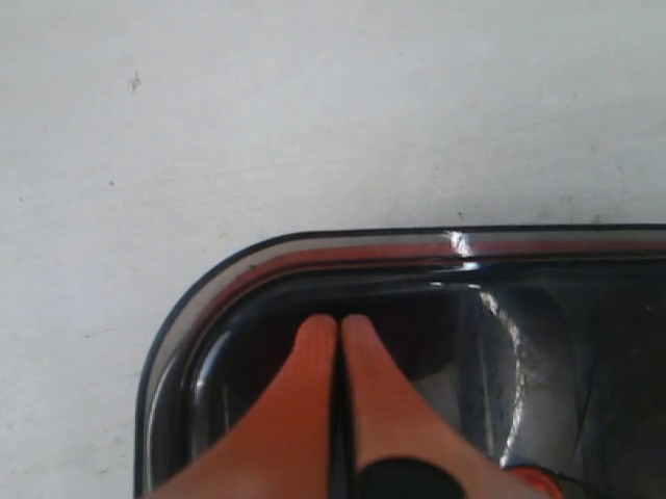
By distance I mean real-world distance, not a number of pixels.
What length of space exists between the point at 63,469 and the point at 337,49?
0.16m

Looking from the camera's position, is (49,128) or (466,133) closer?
(49,128)

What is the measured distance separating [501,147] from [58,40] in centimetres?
14.7

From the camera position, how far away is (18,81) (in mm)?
154

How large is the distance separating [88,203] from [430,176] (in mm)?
110

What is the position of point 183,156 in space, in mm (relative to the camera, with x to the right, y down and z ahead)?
(-46, -22, 161)

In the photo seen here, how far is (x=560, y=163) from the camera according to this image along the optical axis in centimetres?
18.6

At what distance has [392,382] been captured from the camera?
8.9 cm

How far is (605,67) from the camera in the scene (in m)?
0.19

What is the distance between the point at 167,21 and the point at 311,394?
12.9 centimetres

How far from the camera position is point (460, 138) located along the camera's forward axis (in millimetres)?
180

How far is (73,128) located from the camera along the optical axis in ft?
0.51

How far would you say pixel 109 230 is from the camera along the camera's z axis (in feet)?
0.52

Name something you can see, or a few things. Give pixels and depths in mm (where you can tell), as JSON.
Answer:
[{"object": "lid", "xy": [541, 333]}, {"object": "pale table", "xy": [311, 105], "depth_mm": 170}]

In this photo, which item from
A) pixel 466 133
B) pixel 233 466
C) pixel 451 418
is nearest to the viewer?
pixel 233 466

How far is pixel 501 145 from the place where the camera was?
0.598 ft

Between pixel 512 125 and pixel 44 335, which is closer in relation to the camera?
pixel 44 335

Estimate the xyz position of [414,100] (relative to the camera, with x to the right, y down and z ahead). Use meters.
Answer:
(0.029, -0.043, 0.177)
